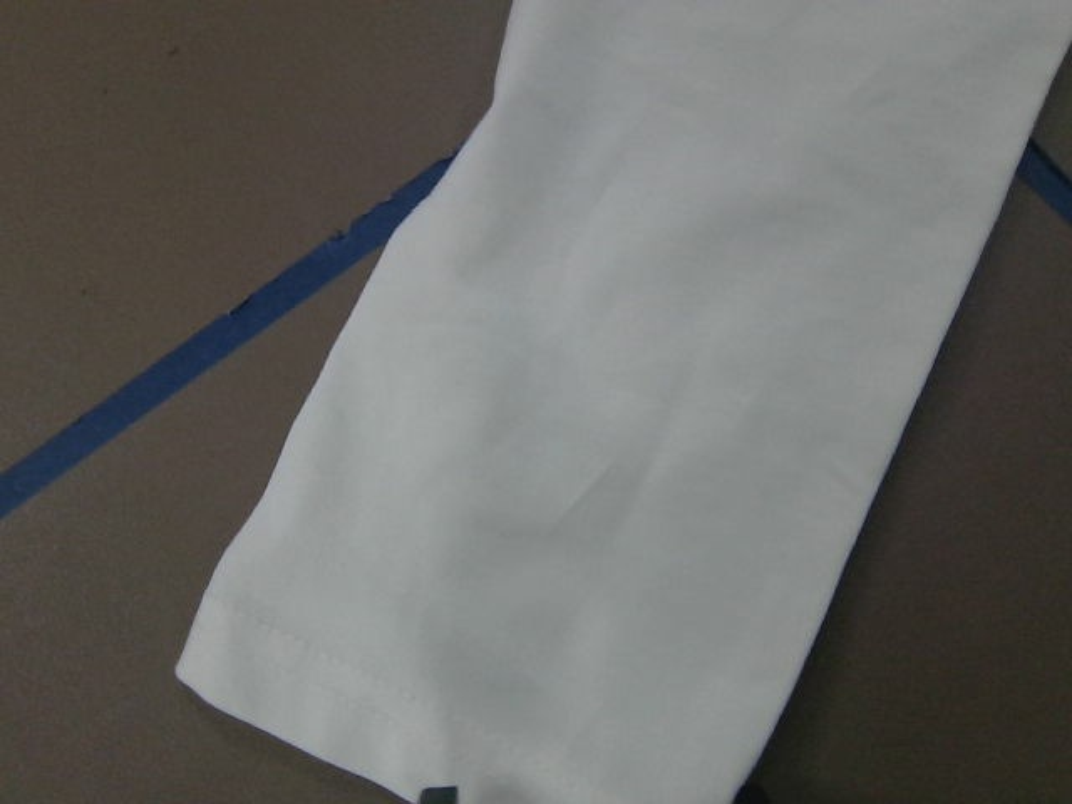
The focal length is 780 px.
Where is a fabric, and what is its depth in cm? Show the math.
Position in the image: (530, 570)
Endpoints: (388, 248), (884, 463)
Size in pixels = sqrt((884 - 388)**2 + (463 - 248)**2) = 541 px
Real size ~ 12.1 cm
Distance = focal length * real size / size in pixels = 780 * 12.1 / 541 = 17.4 cm
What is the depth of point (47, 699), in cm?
17.6
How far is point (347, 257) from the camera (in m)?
0.190
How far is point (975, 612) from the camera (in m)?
0.152
